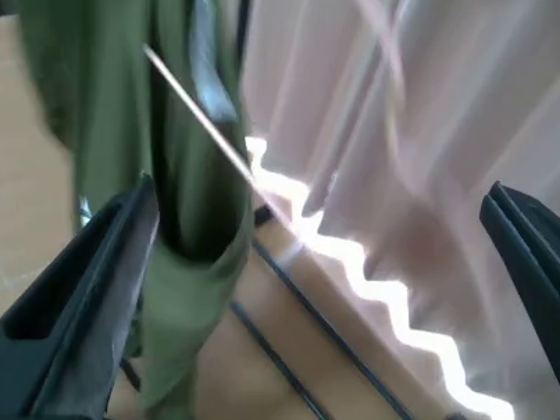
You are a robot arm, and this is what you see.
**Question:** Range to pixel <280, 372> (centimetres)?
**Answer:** I'd say 107.2 centimetres.

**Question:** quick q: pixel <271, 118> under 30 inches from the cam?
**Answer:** No

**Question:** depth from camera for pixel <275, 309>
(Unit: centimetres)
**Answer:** It's 115.7 centimetres away.

